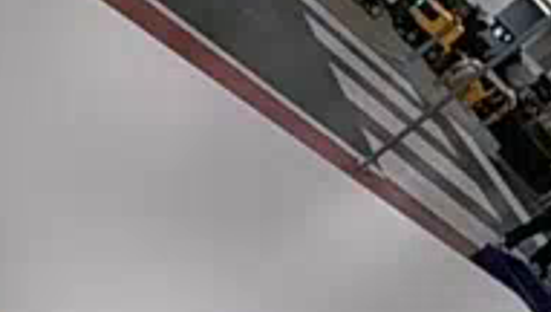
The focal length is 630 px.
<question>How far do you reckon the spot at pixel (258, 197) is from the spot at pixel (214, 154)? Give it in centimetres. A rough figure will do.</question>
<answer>6cm</answer>
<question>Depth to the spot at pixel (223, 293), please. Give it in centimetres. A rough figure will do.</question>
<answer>46cm</answer>
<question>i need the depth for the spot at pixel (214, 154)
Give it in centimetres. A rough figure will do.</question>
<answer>60cm</answer>
